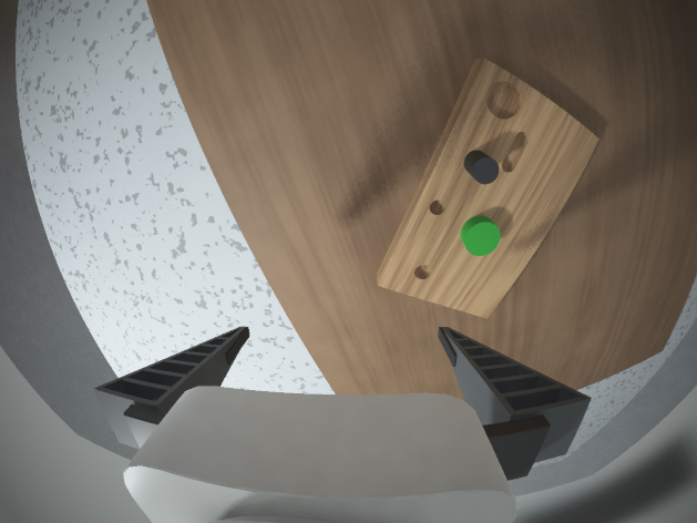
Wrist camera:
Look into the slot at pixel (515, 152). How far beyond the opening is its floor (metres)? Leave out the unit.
0.005
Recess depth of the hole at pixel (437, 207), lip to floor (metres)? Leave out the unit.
0.005
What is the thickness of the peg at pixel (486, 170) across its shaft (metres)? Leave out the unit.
0.014
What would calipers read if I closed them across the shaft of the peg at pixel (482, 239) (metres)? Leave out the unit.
0.022
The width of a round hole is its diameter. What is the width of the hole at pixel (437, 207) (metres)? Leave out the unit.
0.009
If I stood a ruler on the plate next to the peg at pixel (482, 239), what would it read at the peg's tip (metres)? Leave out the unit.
0.009
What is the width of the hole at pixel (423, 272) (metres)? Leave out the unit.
0.011
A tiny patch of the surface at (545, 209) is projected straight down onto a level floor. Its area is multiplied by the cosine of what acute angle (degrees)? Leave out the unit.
0
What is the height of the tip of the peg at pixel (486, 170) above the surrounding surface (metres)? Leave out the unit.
0.015
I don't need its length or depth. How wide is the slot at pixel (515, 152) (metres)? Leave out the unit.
0.008
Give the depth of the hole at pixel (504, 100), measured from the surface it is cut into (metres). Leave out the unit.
0.005
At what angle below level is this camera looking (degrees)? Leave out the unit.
57
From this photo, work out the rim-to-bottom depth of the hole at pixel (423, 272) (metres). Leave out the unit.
0.004
